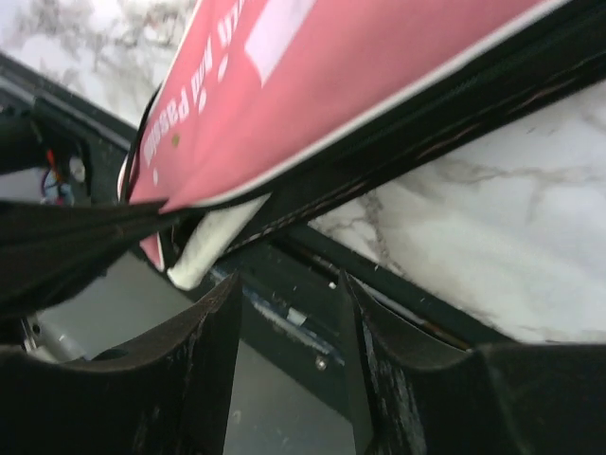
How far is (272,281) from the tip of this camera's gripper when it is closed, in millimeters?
158

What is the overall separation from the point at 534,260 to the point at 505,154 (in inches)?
2.13

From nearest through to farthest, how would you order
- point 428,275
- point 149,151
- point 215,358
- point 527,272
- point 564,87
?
point 215,358 < point 564,87 < point 527,272 < point 428,275 < point 149,151

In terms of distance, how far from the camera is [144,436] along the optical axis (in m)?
0.063

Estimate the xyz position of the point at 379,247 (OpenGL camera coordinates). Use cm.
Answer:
(4.6, -1.1, -23.0)

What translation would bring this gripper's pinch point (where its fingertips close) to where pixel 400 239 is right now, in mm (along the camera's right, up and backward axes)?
(62, 14, -70)

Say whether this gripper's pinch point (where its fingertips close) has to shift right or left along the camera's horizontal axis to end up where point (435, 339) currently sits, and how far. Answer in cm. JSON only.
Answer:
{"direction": "right", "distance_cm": 3.5}

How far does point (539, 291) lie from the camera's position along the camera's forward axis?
0.184m

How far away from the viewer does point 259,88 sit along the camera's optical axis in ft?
0.481

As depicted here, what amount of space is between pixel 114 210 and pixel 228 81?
3.31 inches

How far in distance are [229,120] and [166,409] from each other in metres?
0.126

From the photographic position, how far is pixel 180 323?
92 mm

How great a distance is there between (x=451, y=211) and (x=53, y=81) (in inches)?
16.43

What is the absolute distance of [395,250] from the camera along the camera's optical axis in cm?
22.4

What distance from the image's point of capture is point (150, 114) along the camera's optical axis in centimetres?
25.3

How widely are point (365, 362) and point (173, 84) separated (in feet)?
0.670

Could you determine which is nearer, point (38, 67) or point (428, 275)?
point (428, 275)

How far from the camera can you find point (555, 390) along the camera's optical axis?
3.1 cm

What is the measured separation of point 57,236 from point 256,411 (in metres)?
0.315

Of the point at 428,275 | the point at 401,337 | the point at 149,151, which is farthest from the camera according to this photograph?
the point at 149,151

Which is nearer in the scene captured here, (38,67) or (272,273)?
(272,273)

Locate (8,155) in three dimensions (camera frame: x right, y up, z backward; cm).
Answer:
(-32.4, 8.0, -40.1)

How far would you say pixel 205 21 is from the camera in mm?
199

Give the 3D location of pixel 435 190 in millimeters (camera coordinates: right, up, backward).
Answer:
(68, 21, -195)

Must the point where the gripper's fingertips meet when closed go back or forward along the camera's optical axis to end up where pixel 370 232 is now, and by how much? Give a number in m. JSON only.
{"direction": "forward", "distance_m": 0.081}

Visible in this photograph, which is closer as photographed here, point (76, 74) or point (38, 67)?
point (76, 74)

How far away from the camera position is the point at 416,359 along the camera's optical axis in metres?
0.063
